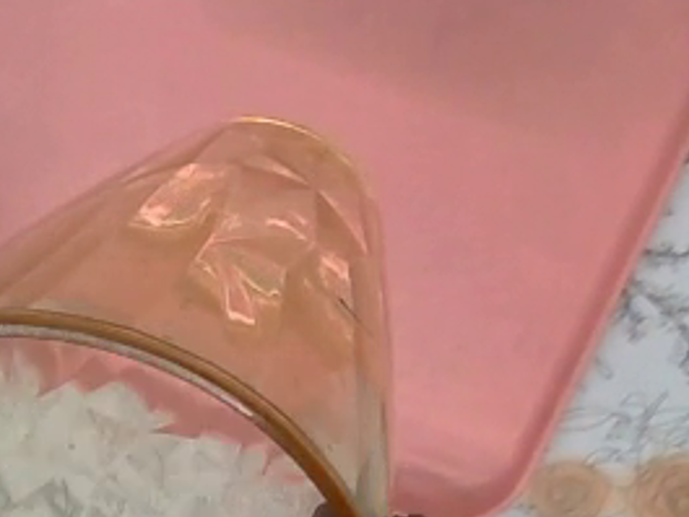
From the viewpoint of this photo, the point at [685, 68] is 32.1cm away.
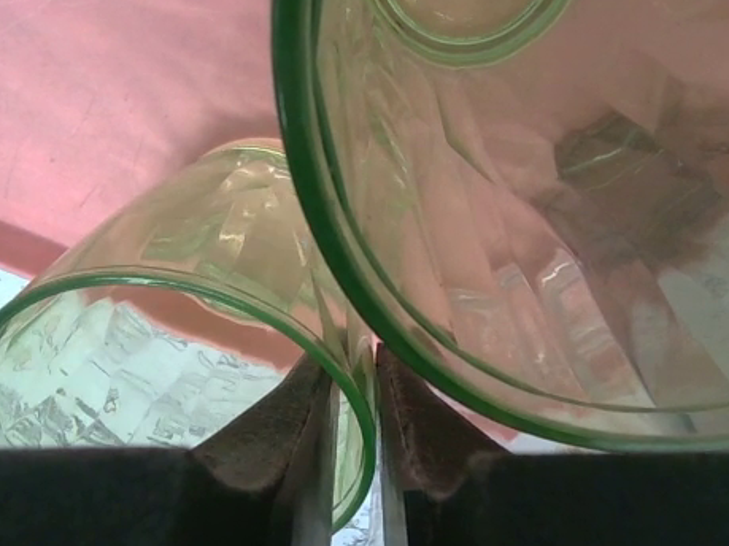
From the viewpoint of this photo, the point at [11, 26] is 17.0cm away.
